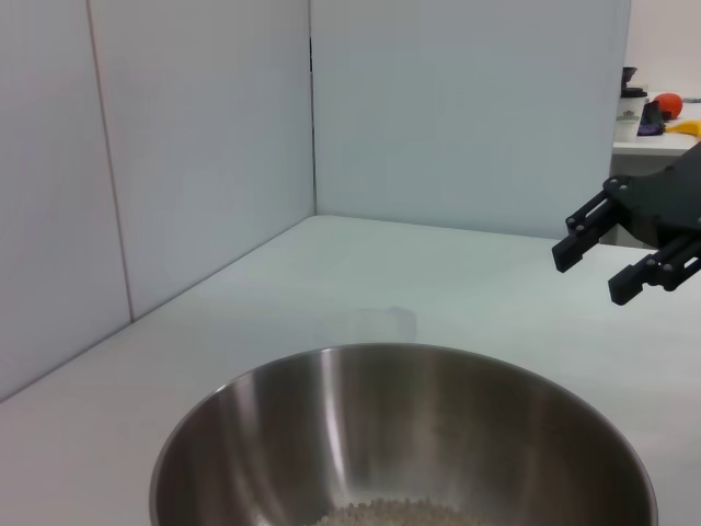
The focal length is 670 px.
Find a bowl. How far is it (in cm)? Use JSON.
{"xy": [314, 433], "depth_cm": 40.5}
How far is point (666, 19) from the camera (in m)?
2.05
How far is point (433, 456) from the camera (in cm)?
41.0
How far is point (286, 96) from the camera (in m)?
0.88
